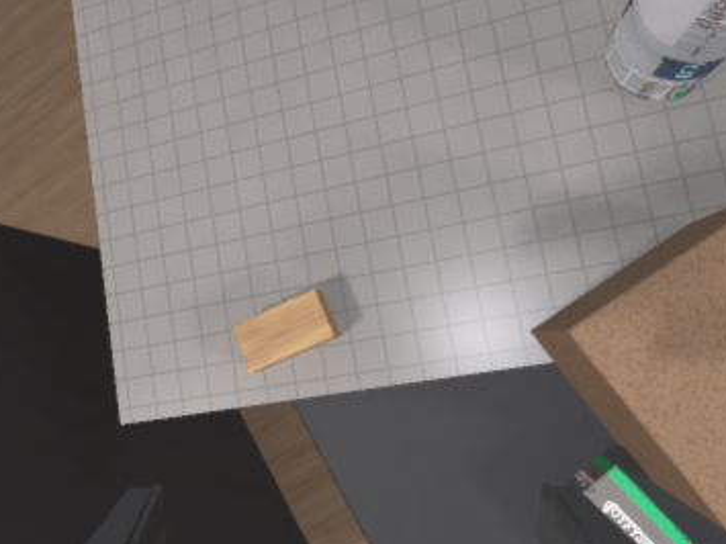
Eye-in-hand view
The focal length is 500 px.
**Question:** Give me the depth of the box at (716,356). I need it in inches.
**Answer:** Approximately 7.4 in

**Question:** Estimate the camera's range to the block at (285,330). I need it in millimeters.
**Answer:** Approximately 264 mm

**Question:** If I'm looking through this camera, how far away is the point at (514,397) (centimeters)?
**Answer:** Approximately 26.7 cm

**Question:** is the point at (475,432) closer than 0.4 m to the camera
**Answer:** Yep

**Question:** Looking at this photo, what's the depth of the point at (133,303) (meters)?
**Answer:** Approximately 0.300 m

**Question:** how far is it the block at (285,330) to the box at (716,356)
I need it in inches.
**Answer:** Approximately 7.1 in

